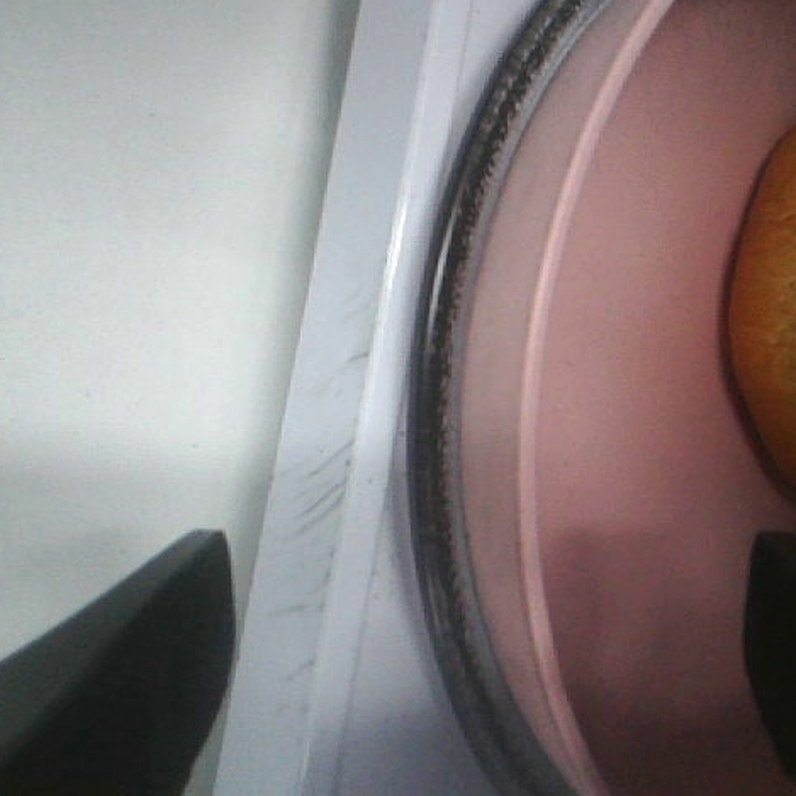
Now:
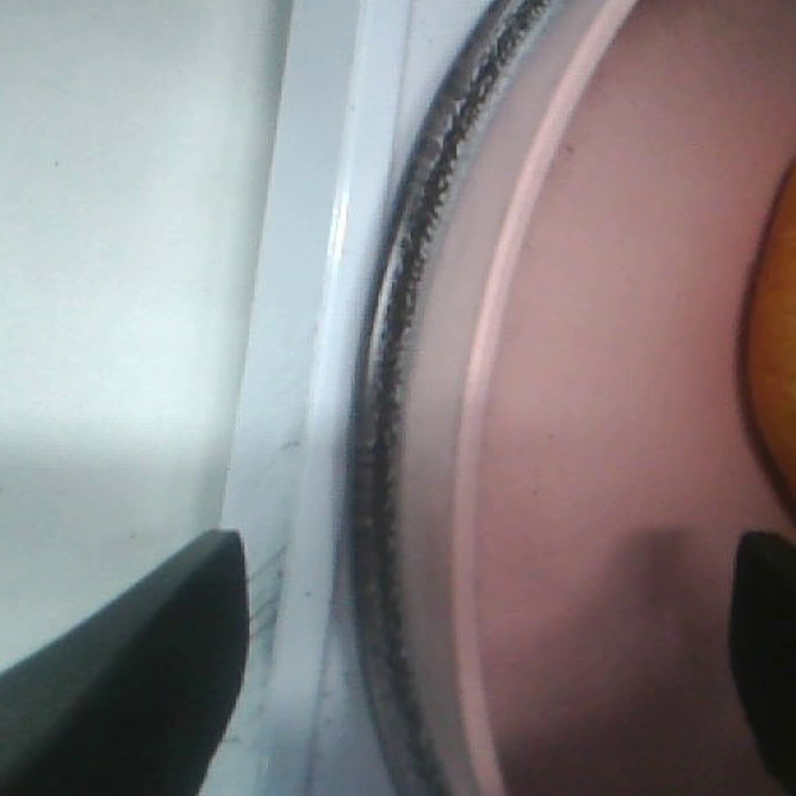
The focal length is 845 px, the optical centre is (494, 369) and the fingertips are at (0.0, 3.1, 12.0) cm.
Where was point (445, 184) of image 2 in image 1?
[498, 146]
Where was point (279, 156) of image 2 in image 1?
[339, 143]
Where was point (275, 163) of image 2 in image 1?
[336, 151]
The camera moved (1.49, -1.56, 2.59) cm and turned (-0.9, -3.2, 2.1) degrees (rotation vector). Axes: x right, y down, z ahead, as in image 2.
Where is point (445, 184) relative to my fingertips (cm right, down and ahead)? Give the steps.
Match in image 1: (498, 146)
Lens distortion: small
Corrected for the turn = (498, 146) rotated by (0.9, 3.2, -2.1) degrees = (537, 131)
Parallax in x = 537 − 445 = 92 px
Pixels from centre = 537 − 494 = 43 px
Depth = (focal length × move right − pixels from centre × move ahead) / parallax = (845 × 1.49 − 43 × 2.59) / 92 = (1259.05 − 111.37) / 92 = 1147.68 / 92 = 12.5 cm
Right of the camera = (x − centre x) × depth / focal length = (445 − 494) × 12.5 / 845 = -0.7 cm
Down from the camera = (y − centre y) × depth / focal length = (184 − 369) × 12.5 / 845 = -2.7 cm
From the fingertips = (right, down, depth) − fingertips = (-0.7, -2.7, 12.5) − (0.0, 3.1, 12.0) = (-0.7, -5.8, 0.5) cm
Between the fingers? no
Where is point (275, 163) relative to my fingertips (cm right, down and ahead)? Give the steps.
Match in image 1: (336, 151)
Lens distortion: small
Corrected for the turn = (336, 151) rotated by (0.9, 3.2, -2.1) degrees = (376, 144)
Parallax in x = 376 − 275 = 101 px
Pixels from centre = 376 − 494 = -118 px
Depth = (focal length × move right − pixels from centre × move ahead) / parallax = (845 × 1.49 − (-118) × 2.59) / 101 = (1259.05 − (-305.62)) / 101 = 1564.67 / 101 = 15.5 cm
Right of the camera = (x − centre x) × depth / focal length = (275 − 494) × 15.5 / 845 = -4.0 cm
Down from the camera = (y − centre y) × depth / focal length = (163 − 369) × 15.5 / 845 = -3.8 cm
From the fingertips = (right, down, depth) − fingertips = (-4.0, -3.8, 15.5) − (0.0, 3.1, 12.0) = (-4.0, -6.9, 3.5) cm
Between the fingers? no
